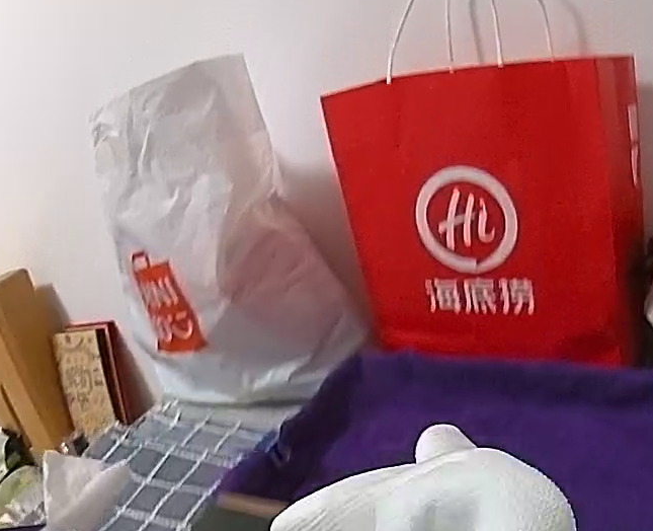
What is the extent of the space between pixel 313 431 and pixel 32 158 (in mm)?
745

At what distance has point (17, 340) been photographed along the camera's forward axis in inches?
39.13

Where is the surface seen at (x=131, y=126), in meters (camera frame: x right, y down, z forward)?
(-0.172, -0.126, 0.516)

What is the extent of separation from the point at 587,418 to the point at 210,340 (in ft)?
1.099

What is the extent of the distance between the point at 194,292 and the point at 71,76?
0.511 m

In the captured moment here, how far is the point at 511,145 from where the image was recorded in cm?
43.9

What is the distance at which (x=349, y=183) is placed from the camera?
0.534 metres

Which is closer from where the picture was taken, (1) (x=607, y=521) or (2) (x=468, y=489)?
(2) (x=468, y=489)

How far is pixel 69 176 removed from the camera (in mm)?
917

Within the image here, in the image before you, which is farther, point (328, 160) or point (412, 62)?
point (328, 160)

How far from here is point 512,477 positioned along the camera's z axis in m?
0.104

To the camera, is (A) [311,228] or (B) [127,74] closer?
(A) [311,228]

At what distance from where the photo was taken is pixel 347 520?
13.6cm

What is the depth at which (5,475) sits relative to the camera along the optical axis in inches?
45.62

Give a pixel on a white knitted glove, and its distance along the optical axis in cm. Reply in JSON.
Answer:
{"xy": [461, 525], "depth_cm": 10.8}

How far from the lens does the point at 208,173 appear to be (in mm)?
520

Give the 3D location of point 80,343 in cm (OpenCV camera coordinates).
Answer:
(-41.8, 10.2, 99.3)

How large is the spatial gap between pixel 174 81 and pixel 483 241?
0.286 meters
